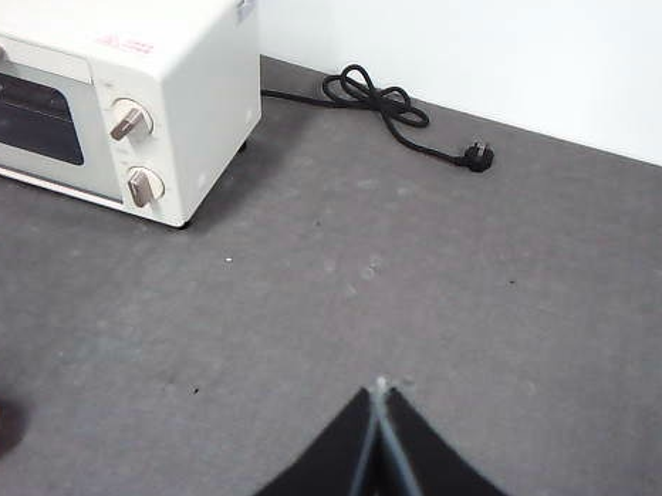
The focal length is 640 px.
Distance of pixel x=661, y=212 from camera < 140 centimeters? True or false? true
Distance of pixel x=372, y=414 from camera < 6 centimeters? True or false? false
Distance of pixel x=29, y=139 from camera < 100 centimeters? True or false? true
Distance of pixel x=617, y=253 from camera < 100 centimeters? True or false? true
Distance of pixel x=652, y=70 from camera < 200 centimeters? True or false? true
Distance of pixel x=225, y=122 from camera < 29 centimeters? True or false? false
